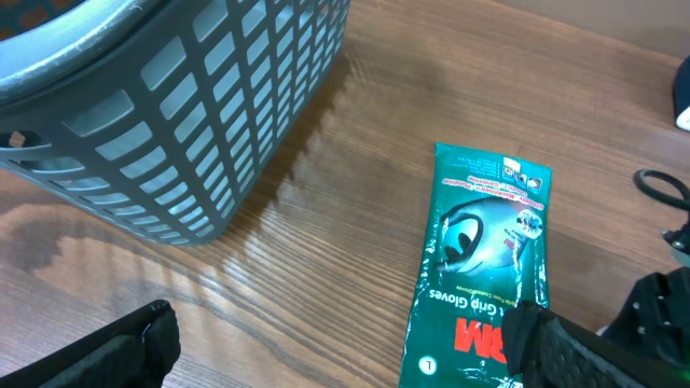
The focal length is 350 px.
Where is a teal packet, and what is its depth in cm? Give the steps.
Location: (482, 268)
Endpoints: (420, 265), (547, 285)
Apparent size = √((547 - 420)² + (285 - 265)²) = 129 px
True size ≈ 12.9 cm
Depth = focal length · true size / apparent size = 350 · 12.9 / 129 = 35.0 cm
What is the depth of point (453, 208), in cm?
38.0
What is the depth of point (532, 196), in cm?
39.1
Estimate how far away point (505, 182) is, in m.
0.394
